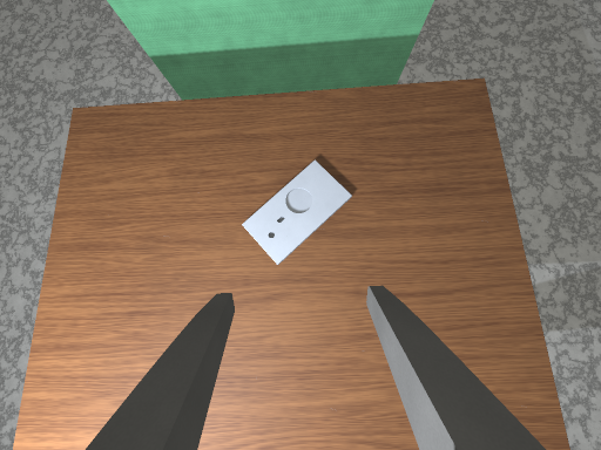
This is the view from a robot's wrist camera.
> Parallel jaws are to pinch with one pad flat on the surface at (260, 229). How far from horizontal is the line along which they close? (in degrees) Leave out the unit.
90
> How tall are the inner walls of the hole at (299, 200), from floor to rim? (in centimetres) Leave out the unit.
0.4
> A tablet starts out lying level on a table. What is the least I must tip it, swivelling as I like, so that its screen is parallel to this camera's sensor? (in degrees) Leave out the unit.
12
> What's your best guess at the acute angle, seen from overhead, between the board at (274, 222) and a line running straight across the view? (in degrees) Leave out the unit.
43
